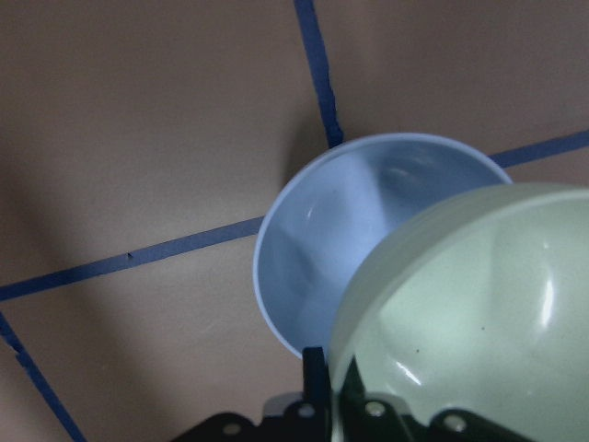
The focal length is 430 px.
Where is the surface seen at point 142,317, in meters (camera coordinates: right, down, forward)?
(-0.104, 0.065, 0.280)

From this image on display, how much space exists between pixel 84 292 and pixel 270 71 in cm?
18.1

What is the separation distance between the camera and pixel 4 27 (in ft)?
0.69

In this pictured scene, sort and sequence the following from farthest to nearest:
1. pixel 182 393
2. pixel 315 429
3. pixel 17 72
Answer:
pixel 182 393 > pixel 17 72 > pixel 315 429

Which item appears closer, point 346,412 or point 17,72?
point 346,412

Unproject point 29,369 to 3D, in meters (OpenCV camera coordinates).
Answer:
(-0.188, 0.106, 0.294)

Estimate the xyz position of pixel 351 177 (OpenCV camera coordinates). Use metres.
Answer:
(0.029, -0.023, 0.239)

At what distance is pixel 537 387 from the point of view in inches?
6.84

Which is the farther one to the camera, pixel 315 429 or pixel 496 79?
pixel 496 79

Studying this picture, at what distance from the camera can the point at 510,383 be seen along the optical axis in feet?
0.58

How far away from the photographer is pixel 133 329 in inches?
11.17

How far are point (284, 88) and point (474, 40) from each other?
0.10 m

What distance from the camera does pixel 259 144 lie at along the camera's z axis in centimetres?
23.7

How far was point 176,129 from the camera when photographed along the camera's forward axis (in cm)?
23.3

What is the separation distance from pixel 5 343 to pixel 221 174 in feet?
0.64

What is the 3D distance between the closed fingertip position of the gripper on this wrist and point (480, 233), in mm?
81

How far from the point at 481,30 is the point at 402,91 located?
49 mm

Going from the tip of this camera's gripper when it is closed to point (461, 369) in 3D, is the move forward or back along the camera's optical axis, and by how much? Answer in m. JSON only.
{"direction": "forward", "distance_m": 0.026}

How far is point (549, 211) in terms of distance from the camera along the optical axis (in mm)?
151

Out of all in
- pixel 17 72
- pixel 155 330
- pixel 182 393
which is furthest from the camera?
pixel 182 393

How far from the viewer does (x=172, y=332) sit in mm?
286

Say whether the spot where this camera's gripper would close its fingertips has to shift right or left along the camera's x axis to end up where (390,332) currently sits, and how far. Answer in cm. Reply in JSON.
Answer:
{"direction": "right", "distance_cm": 2.8}

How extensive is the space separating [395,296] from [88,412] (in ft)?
0.85

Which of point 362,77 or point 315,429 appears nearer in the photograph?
point 315,429

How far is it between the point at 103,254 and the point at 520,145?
0.838 ft

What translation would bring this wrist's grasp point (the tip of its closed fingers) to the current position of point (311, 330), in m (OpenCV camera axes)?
(-0.004, 0.002, 0.078)

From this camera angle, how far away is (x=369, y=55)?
8.71 inches
